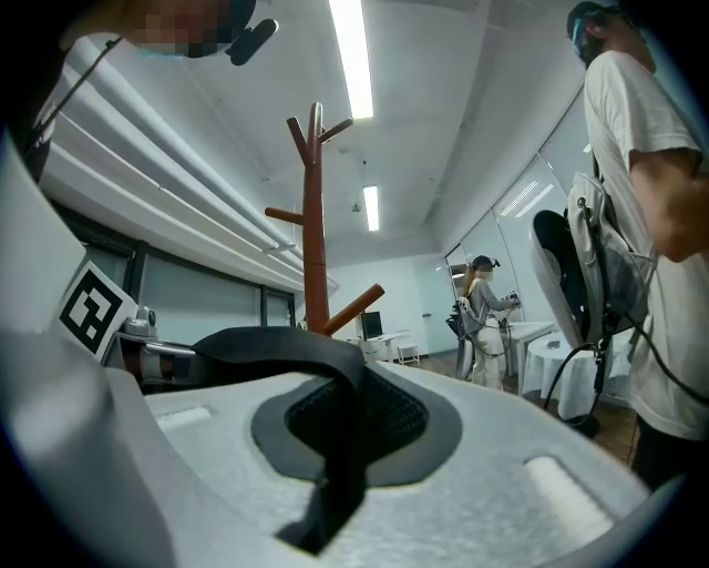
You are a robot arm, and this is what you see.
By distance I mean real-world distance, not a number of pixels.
The point at 448,300 and the point at 269,417 sit about 449cm from each other.
Depth-wise, of the rack at 316,233 and the point at 448,300, the nearer is the rack at 316,233.
Looking at the point at 401,240 and the point at 204,332, the camera sits closer to the point at 204,332.
